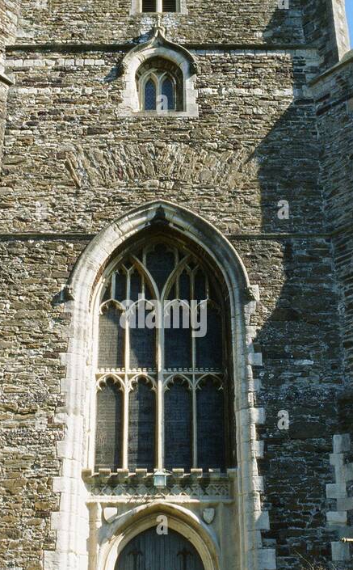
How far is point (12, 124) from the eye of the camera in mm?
16888

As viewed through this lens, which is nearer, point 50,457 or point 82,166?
point 50,457

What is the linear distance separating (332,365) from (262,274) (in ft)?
6.32

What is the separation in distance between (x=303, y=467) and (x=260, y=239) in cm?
397

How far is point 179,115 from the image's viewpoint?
17024 mm

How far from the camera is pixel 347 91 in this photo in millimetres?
16604

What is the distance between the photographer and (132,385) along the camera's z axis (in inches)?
582

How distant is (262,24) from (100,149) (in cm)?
439

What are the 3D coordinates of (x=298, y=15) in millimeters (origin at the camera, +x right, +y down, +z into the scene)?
(2369, -5212, 18502)

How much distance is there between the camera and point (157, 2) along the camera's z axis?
18.9 metres

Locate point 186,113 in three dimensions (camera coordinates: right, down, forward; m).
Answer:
(0.17, -3.09, 17.06)

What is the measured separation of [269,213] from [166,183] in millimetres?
1839

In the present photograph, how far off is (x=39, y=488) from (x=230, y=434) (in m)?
3.06

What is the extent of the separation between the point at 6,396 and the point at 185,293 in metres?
3.53

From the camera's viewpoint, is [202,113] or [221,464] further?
[202,113]

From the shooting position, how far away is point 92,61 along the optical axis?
58.3 feet

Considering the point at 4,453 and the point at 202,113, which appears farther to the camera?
the point at 202,113

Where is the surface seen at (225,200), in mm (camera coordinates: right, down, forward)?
(834, -1416, 15888)

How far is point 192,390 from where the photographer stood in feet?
48.4

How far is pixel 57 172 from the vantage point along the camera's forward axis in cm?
1624

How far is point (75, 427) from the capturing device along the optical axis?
1384cm
